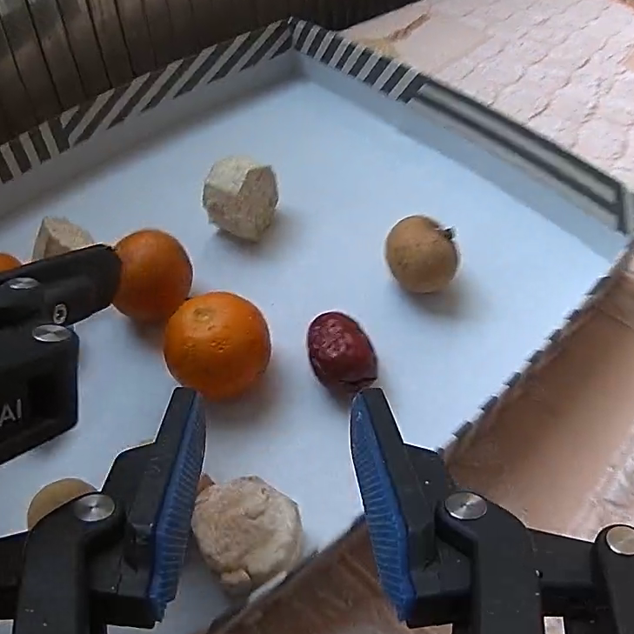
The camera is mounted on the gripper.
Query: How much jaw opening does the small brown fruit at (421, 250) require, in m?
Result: 0.025
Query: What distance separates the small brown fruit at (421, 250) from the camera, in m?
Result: 0.174
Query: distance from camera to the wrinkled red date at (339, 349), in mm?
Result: 159
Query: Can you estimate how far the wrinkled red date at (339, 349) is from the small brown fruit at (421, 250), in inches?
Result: 1.8
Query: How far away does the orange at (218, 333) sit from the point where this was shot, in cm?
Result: 15.7
